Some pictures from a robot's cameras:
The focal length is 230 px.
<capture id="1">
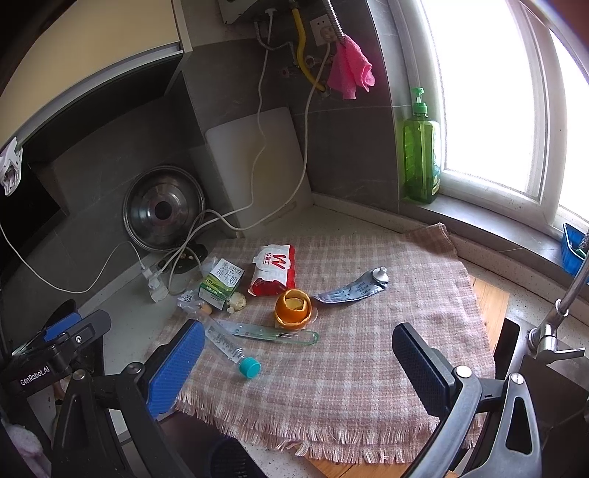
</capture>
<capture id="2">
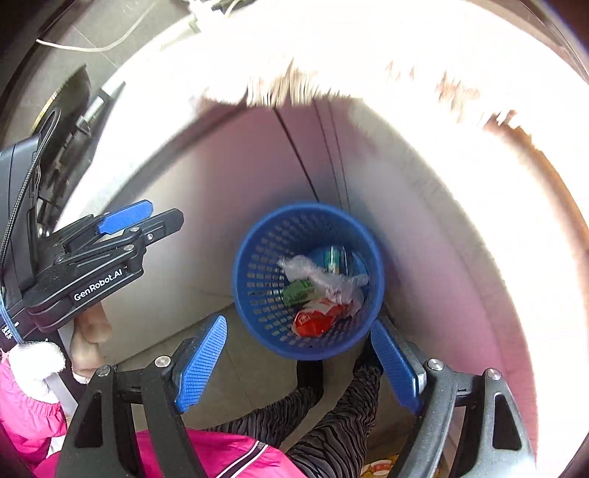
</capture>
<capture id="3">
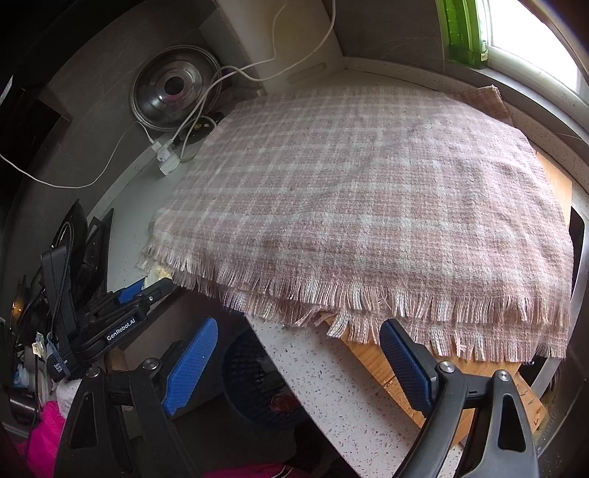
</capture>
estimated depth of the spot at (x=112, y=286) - 360 millimetres
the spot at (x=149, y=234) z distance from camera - 384 millimetres
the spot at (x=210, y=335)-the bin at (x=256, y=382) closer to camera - the spot at (x=210, y=335)
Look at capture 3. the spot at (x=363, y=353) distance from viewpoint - 167 millimetres
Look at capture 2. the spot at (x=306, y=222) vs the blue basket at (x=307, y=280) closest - the spot at (x=306, y=222)
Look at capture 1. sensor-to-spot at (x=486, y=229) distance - 367 millimetres
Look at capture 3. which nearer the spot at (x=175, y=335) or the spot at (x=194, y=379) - the spot at (x=194, y=379)
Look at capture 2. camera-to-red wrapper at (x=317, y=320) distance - 430 millimetres
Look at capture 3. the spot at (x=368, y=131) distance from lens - 309 millimetres
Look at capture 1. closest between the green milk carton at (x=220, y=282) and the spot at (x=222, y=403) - the spot at (x=222, y=403)
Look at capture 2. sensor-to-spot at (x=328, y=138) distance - 310 millimetres
